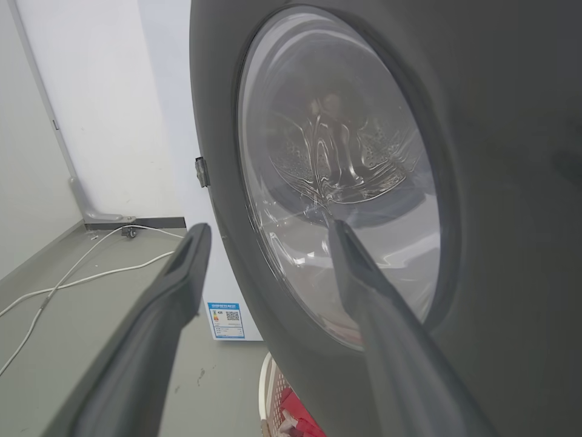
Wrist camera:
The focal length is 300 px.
Checking: how far is the spot at pixel x=3, y=398 from my camera right now (millimeters)?
609 millimetres.

Checking: how far is the spot at pixel x=86, y=212 from my camera right now (millimeters)?
1180 millimetres.

Checking: how far is the spot at pixel x=113, y=198 from my camera right now (millimeters)?
1183 millimetres.

Checking: how far is the spot at pixel x=221, y=267 from my camera right now (millimeters)?
581 millimetres.

Checking: how far is the spot at pixel x=120, y=253 from my camera right now (millimeters)?
1092 millimetres.

Checking: how far is the spot at pixel x=80, y=293 from my camera right now (millimeters)?
910 millimetres.

